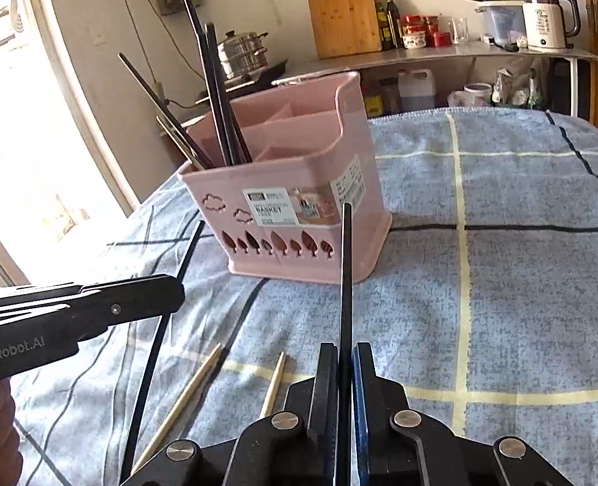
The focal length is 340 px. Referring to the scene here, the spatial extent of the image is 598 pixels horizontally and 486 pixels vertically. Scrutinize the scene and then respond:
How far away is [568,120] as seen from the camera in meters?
0.353

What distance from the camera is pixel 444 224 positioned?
10.70 inches

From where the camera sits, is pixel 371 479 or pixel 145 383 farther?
pixel 145 383

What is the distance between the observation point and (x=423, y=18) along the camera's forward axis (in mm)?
1165

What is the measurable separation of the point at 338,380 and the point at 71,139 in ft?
5.324

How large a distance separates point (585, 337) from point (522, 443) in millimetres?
150

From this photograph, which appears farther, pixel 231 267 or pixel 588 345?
pixel 231 267

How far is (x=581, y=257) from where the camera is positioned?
0.187 m

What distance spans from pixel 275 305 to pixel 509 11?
135.6 cm

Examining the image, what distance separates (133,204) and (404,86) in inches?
51.91

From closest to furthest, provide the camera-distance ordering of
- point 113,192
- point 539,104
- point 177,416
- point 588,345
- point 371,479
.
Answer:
1. point 371,479
2. point 588,345
3. point 177,416
4. point 539,104
5. point 113,192

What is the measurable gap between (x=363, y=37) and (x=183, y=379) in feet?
4.925

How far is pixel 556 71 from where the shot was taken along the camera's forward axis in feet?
3.147

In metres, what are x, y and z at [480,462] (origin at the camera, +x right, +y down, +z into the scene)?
(0.040, 0.049, 0.056)

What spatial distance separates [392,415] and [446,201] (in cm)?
26.4

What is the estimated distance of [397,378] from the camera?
7.06 inches

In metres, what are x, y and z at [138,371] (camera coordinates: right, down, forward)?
(-0.143, 0.107, 0.255)

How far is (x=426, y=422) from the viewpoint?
0.227 feet

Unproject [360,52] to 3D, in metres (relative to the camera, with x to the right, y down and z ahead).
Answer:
(0.248, -0.861, 1.323)

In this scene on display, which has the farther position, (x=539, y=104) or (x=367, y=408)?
(x=539, y=104)

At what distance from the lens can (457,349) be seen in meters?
0.179

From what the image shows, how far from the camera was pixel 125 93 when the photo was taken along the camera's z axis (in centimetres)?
126.7

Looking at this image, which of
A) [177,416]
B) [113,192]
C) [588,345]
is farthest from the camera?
[113,192]
